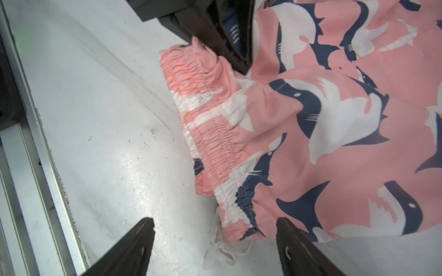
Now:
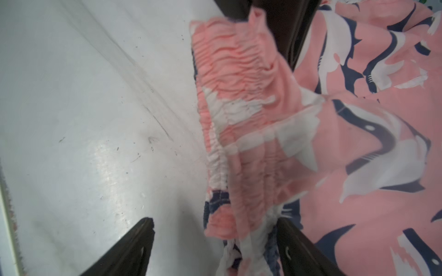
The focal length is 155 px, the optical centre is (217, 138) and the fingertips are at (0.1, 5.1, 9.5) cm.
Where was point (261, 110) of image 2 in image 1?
[212, 98]
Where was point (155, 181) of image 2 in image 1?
[159, 162]
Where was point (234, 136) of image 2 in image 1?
[193, 117]
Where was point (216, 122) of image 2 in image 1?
[180, 111]
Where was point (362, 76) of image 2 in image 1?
[338, 48]
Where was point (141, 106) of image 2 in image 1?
[143, 106]
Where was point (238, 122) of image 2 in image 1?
[195, 108]
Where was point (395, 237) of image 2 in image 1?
[375, 189]
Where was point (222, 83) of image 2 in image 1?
[181, 86]
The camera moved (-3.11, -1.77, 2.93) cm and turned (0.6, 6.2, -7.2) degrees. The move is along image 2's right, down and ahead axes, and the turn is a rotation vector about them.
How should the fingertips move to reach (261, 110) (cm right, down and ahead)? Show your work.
Match in image 1: (212, 98)
Lens distortion: small
With the camera's turn undone = (212, 98) rotated by (-0.6, -6.2, 7.2) degrees = (200, 98)
Parallax in x = 200 - 261 = -61 px
Pixels from centre = 200 - 217 = -17 px
Depth = (focal length * move right - pixels from centre * move ahead) / parallax = (155 * (-3.11) - (-17) * 2.93) / (-61) = (-482.05 - (-49.81)) / (-61) = -432.24 / (-61) = 7.1 cm
Right of the camera = (x - centre x) * depth / focal length = (261 - 217) * 7.1 / 155 = 2.0 cm
Down from the camera = (y - centre y) * depth / focal length = (110 - 138) * 7.1 / 155 = -1.3 cm
Offset = (right, down, depth) - fingertips = (2.0, -1.3, 7.1) - (0.1, 5.1, 9.5) = (1.9, -6.4, -2.4) cm
Between the fingers? no
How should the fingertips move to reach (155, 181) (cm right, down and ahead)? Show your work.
Match in image 1: (159, 162)
Lens distortion: small
With the camera's turn undone = (159, 162) rotated by (-0.6, -6.2, 7.2) degrees = (136, 156)
Parallax in y = 156 - 181 = -25 px
Pixels from centre = 156 - 138 = 18 px
Depth = (focal length * move down - pixels from centre * move ahead) / parallax = (155 * (-1.77) - 18 * 2.93) / (-25) = (-274.35 - 52.74) / (-25) = -327.09 / (-25) = 13.1 cm
Right of the camera: about -5.2 cm
Down from the camera: about 3.4 cm
Offset = (right, down, depth) - fingertips = (-5.2, 3.4, 13.1) - (0.1, 5.1, 9.5) = (-5.3, -1.7, 3.6) cm
Between the fingers? no
